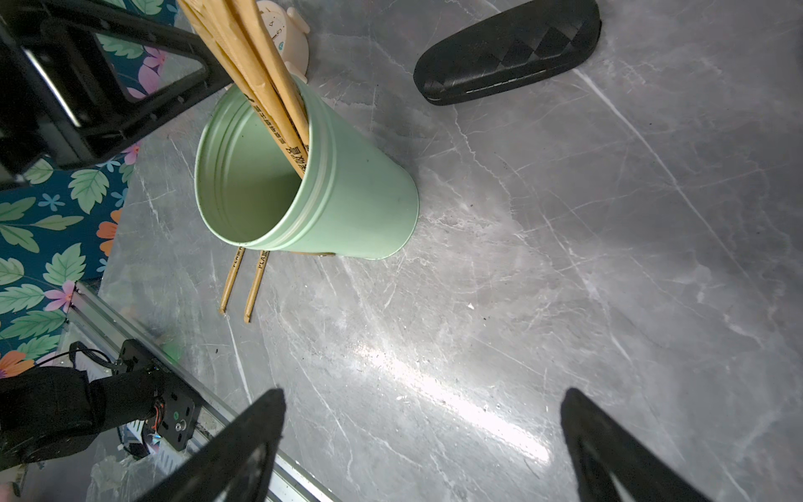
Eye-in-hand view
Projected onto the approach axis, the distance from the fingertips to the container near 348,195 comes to 4.8 in.
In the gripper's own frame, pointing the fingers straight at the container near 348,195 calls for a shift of 1.8 in to the left and 1.2 in up.
